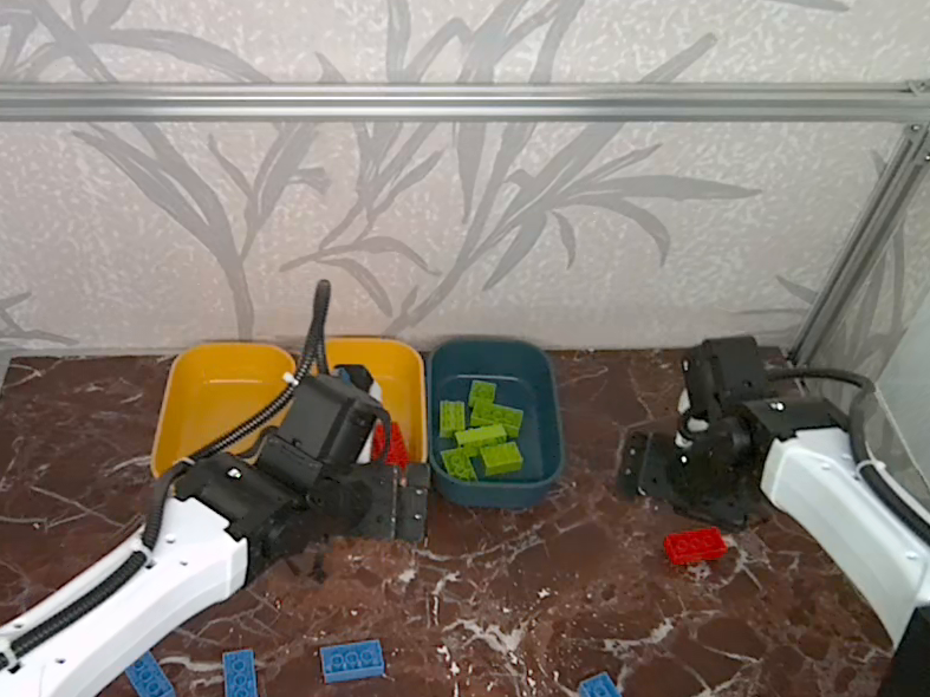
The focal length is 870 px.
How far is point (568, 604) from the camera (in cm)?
98.2
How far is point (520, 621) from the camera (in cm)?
97.1
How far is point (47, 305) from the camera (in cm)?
120.8
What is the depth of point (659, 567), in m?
1.023
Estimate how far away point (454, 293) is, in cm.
120.0
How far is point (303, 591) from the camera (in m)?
0.996
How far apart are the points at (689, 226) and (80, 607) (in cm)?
93.8
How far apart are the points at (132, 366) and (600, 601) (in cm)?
69.7
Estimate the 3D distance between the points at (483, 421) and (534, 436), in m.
0.068
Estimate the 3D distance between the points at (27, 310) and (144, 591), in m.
0.824
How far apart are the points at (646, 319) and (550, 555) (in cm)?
41.8
